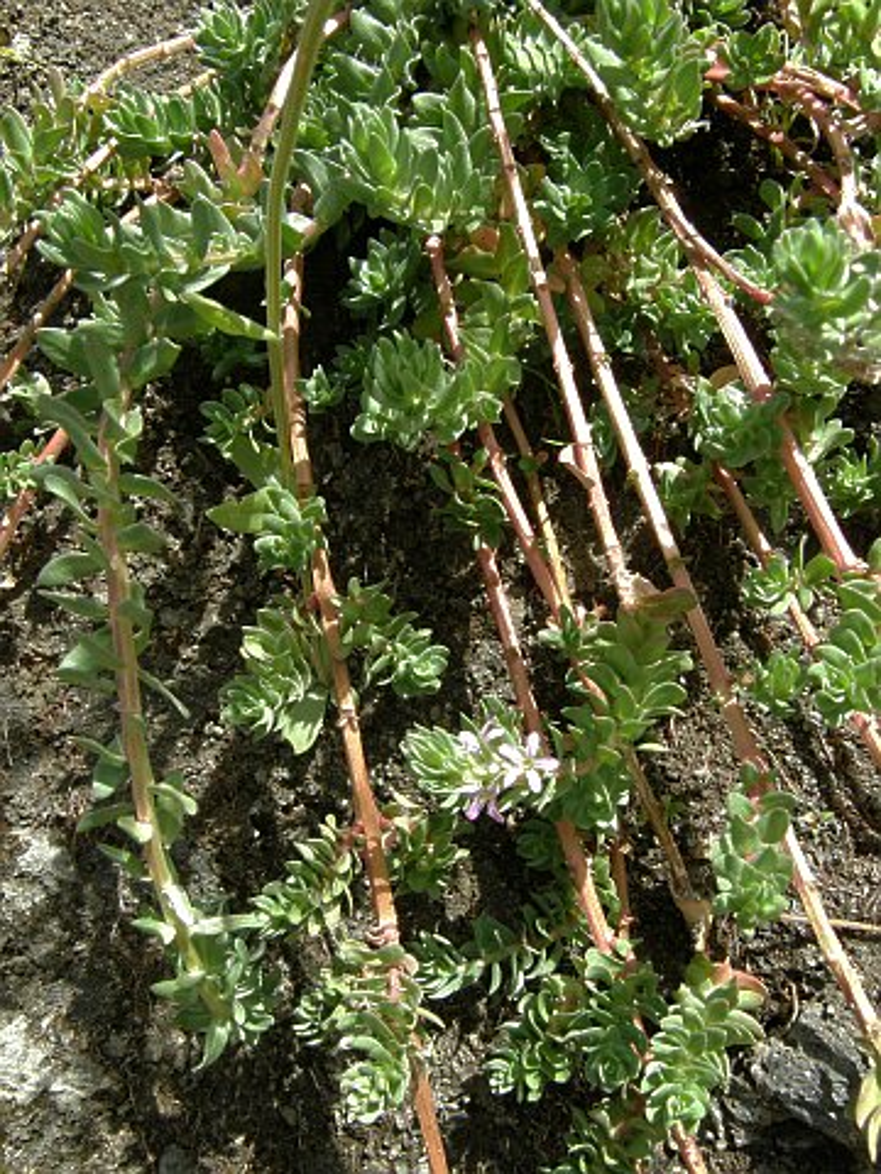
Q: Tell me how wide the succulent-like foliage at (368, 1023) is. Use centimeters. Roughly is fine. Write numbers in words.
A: two centimetres
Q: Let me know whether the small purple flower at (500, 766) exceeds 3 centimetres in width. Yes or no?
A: no
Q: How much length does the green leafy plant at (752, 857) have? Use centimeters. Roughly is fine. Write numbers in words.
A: three centimetres
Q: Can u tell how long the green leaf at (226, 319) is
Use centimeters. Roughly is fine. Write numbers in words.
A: two centimetres
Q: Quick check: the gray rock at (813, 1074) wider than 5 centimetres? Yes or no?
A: no
